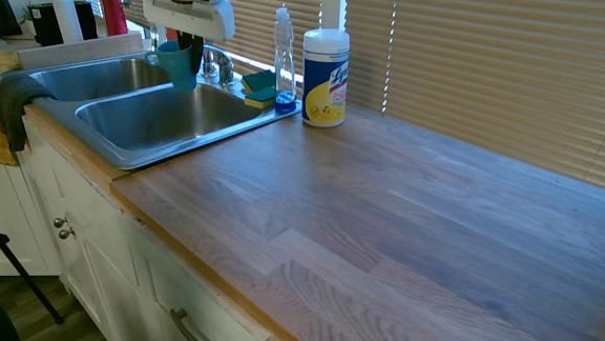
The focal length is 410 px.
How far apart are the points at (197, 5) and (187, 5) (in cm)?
3.4
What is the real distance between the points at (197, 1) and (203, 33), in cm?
6.6
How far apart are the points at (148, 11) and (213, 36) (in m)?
0.15
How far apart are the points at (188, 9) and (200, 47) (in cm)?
8.6
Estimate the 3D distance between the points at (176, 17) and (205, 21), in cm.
6.8
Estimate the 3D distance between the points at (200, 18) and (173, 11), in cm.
6.1
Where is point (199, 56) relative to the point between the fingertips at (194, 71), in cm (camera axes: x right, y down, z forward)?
1.7, -2.3, -3.1
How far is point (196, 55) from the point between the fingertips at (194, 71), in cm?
5.0
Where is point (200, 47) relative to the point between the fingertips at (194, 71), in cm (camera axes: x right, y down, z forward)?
2.2, -3.7, -4.4
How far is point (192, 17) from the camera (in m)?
0.82
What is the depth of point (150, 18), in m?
0.87
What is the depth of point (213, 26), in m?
0.82
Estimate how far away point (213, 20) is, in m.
0.81
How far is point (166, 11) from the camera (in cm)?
84.0
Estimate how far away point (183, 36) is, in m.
0.87
